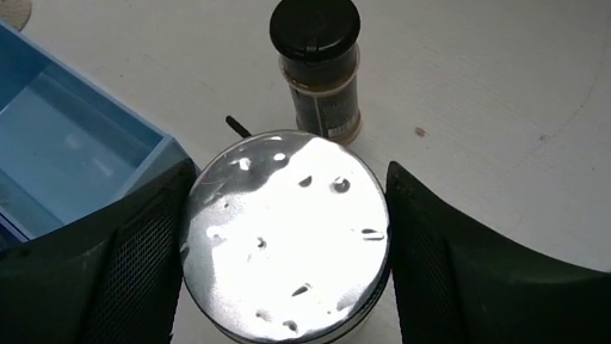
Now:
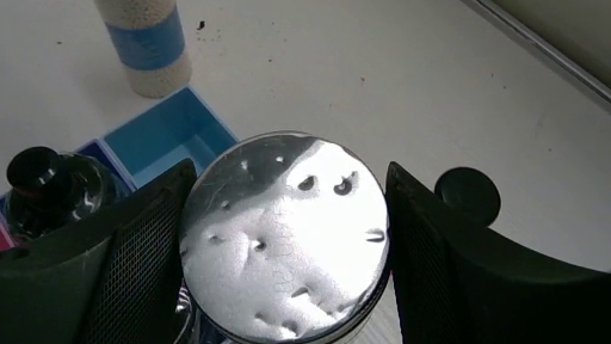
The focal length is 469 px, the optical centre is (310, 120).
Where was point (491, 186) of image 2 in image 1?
[342, 3]
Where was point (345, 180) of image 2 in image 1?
moved
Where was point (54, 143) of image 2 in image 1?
out of view
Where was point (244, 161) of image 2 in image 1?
moved
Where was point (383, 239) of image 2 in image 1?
moved
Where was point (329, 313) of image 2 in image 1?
moved
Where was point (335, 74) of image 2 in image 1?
out of view
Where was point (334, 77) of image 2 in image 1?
out of view
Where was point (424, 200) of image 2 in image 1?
on the gripper
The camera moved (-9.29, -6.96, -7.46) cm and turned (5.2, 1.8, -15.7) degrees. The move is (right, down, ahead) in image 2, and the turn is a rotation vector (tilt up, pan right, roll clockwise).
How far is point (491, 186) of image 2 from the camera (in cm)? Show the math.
Match in image 1: (342, 3)
Lens distortion: small
Corrected for the turn = (342, 3) rotated by (-5.2, -1.8, 15.7) degrees = (351, 58)
Disparity in x = 351 − 491 = -140 px
Pixels from centre = 351 − 310 = 41 px
Depth = (focal length × move right − pixels from centre × move ahead) ÷ disparity = (469 × (-9.29) − 41 × (-7.46)) ÷ (-140) = (-4357.01 − (-305.86)) ÷ (-140) = -4051.15 ÷ (-140) = 28.9 cm
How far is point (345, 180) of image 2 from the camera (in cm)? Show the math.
Match in image 1: it moved, so can't triangulate
Depth by eye ≈ 12.5 cm
